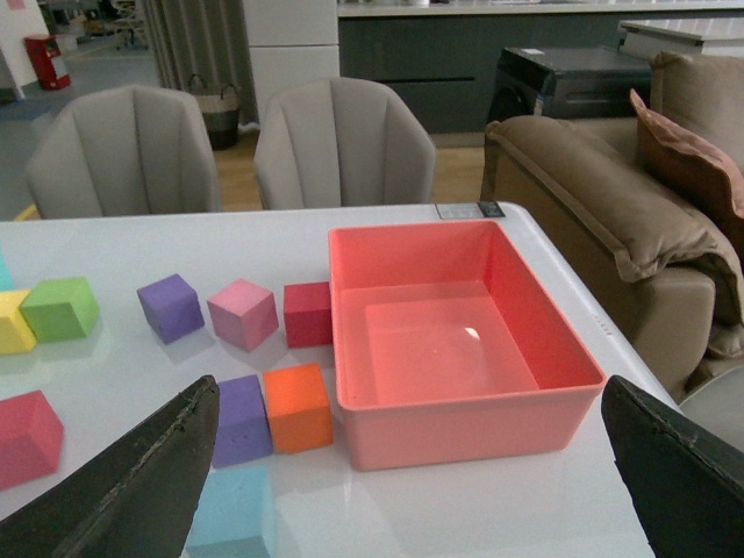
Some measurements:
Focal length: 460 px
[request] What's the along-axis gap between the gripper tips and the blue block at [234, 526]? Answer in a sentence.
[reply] The gripper's remaining advance to be level with the blue block at [234, 526] is 13.4 centimeters.
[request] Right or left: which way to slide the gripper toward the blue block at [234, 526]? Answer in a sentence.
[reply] The lateral correction needed for the blue block at [234, 526] is to the left.
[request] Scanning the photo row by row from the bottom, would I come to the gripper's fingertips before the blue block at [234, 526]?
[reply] No.
